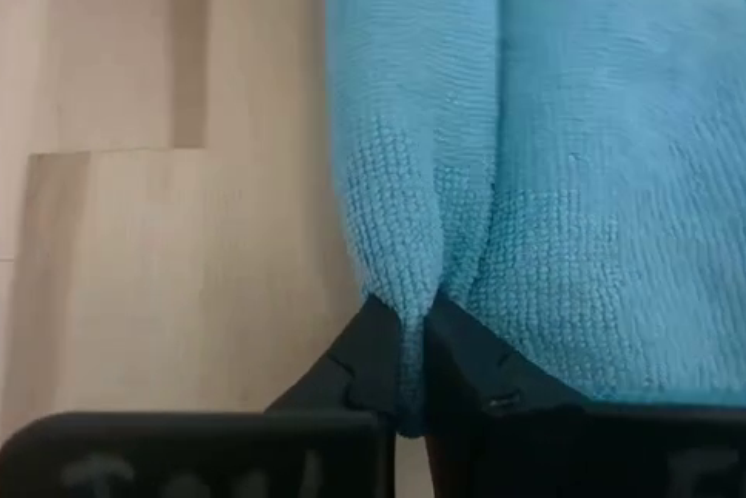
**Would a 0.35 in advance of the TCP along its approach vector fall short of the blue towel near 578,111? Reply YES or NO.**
YES

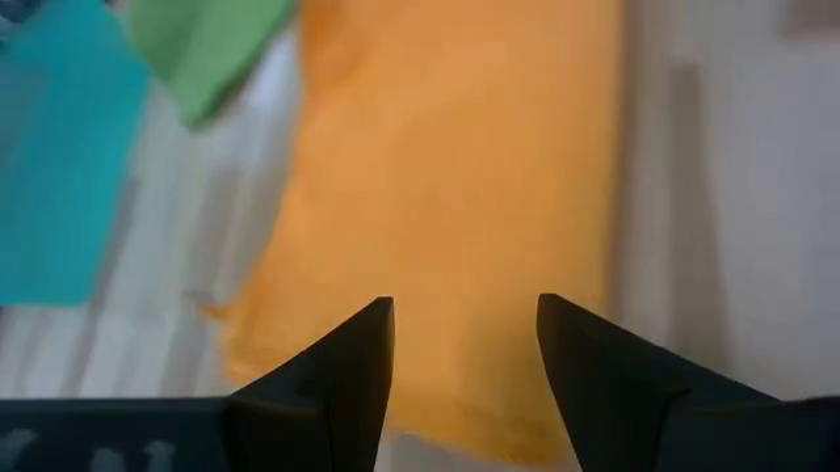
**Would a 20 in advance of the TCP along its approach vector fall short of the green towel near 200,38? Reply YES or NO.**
NO

